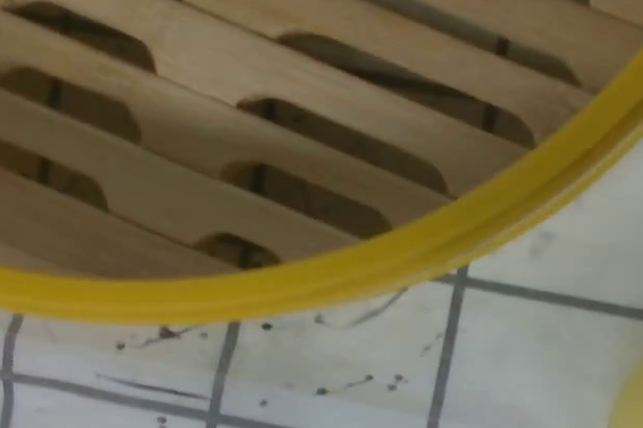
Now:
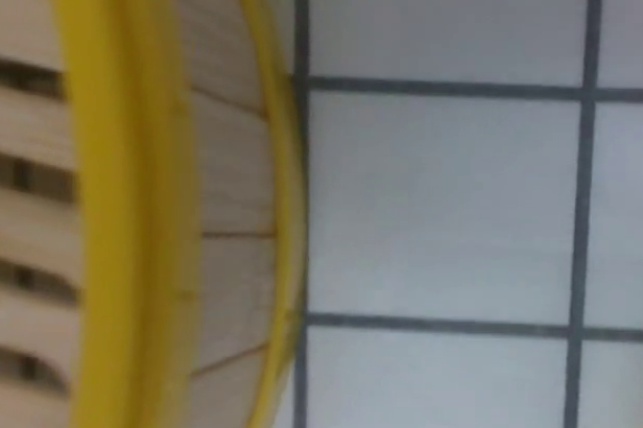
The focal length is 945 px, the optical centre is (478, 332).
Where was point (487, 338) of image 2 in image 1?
out of view
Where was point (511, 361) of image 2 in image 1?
out of view
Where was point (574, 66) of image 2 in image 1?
out of view
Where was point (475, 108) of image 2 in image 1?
out of view
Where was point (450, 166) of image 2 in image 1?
out of view
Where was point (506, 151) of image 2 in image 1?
out of view
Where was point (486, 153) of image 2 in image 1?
out of view
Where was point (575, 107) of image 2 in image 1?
out of view
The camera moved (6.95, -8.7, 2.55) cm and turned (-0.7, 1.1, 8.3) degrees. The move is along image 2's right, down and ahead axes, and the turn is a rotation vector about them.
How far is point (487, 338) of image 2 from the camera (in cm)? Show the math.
Match in image 1: out of view, so can't triangulate
Depth ≈ 17.0 cm
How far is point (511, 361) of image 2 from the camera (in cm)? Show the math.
Match in image 1: out of view, so can't triangulate
Depth ≈ 17.0 cm
